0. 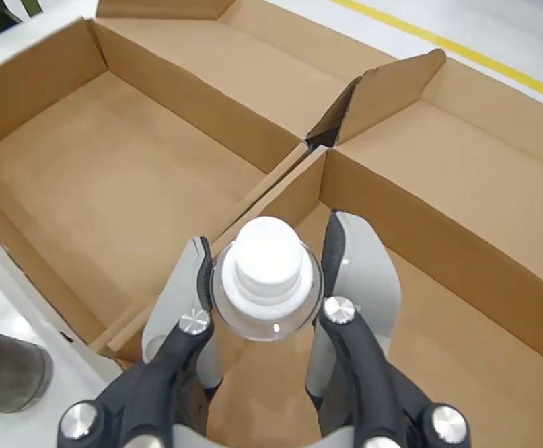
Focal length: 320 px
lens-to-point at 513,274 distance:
0.213 m
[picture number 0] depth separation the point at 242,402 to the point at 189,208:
0.084 m
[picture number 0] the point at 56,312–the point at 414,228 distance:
0.256 m
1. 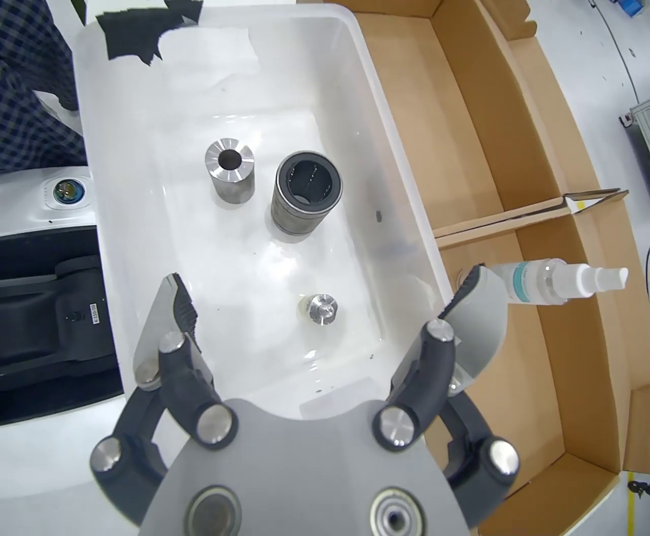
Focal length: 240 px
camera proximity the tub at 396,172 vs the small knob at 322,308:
the tub
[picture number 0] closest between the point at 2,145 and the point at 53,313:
the point at 53,313
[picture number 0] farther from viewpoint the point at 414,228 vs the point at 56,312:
the point at 414,228
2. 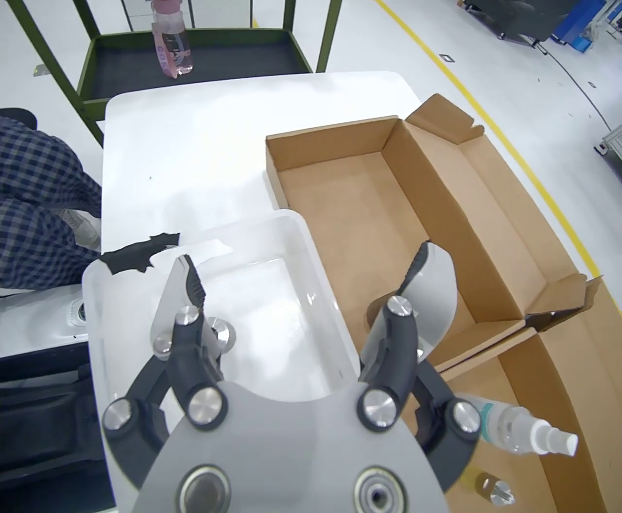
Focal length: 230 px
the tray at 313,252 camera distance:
0.217 m
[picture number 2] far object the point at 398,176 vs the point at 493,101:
the point at 493,101
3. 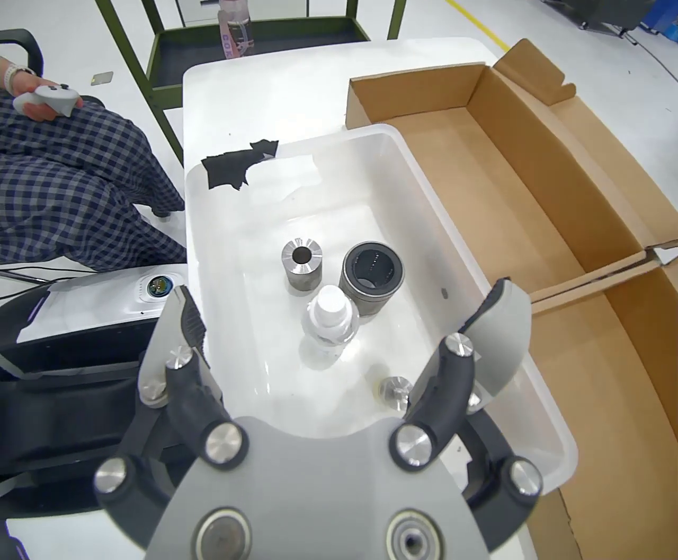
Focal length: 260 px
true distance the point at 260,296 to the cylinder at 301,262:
0.064 m
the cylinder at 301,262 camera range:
0.248 m
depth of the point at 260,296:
0.275 m
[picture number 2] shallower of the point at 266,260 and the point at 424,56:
the point at 266,260
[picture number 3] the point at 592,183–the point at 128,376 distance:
0.829 m
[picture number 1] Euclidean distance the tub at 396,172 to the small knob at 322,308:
0.122 m
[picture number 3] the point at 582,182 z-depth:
0.264 m
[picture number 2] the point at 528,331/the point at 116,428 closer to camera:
the point at 116,428
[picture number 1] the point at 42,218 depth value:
0.397 m
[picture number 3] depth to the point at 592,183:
0.253 m
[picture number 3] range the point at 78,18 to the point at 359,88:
2.962 m
